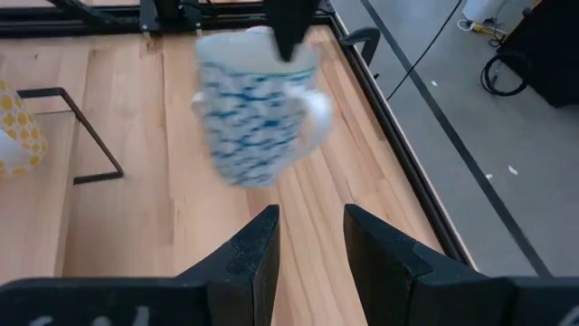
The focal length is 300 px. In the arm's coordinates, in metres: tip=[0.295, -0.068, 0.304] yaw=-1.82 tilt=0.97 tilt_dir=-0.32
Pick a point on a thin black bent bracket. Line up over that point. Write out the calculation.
Thin black bent bracket: pixel (37, 93)
Where the gripper would land: (268, 324)
Offset right in the picture ≈ -0.247 m
Offset up in the picture ≈ 0.176 m
Picture right, in the arm's axes = (cos(yaw), sin(yaw)) = (cos(-1.82), sin(-1.82)) = (-0.247, -0.969)
Picture up, in the arm's axes = (-sin(yaw), cos(yaw)) = (0.969, -0.247)
Move = offset right * picture right + offset up * picture up = -0.247 * (-0.247, -0.969) + 0.176 * (0.969, -0.247) = (0.232, 0.196) m
Goal = tip + move = (0.295, -0.068) + (0.232, 0.196) = (0.527, 0.128) m
Length of the move = sqrt(0.232^2 + 0.196^2) = 0.304 m
Lined up before moving (within 0.02 m)? 0.304 >= 0.02, so no
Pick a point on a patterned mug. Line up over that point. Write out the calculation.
Patterned mug: pixel (256, 103)
Where the gripper would land: (268, 324)
Offset right in the picture ≈ -0.027 m
Offset up in the picture ≈ 0.103 m
Picture right, in the arm's axes = (cos(yaw), sin(yaw)) = (cos(-1.82), sin(-1.82)) = (-0.247, -0.969)
Picture up, in the arm's axes = (-sin(yaw), cos(yaw)) = (0.969, -0.247)
Move = offset right * picture right + offset up * picture up = -0.027 * (-0.247, -0.969) + 0.103 * (0.969, -0.247) = (0.106, 0.001) m
Goal = tip + move = (0.295, -0.068) + (0.106, 0.001) = (0.401, -0.067) m
Length of the move = sqrt(0.106^2 + 0.001^2) = 0.106 m
Lined up before moving (within 0.02 m)? 0.106 >= 0.02, so no
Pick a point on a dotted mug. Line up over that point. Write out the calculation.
Dotted mug: pixel (23, 149)
Where the gripper would land: (268, 324)
Offset right in the picture ≈ -0.215 m
Offset up in the picture ≈ 0.098 m
Picture right, in the arm's axes = (cos(yaw), sin(yaw)) = (cos(-1.82), sin(-1.82)) = (-0.247, -0.969)
Picture up, in the arm's axes = (-sin(yaw), cos(yaw)) = (0.969, -0.247)
Move = offset right * picture right + offset up * picture up = -0.215 * (-0.247, -0.969) + 0.098 * (0.969, -0.247) = (0.148, 0.184) m
Goal = tip + move = (0.295, -0.068) + (0.148, 0.184) = (0.443, 0.116) m
Length of the move = sqrt(0.148^2 + 0.184^2) = 0.236 m
Lined up before moving (within 0.02 m)? 0.236 >= 0.02, so no
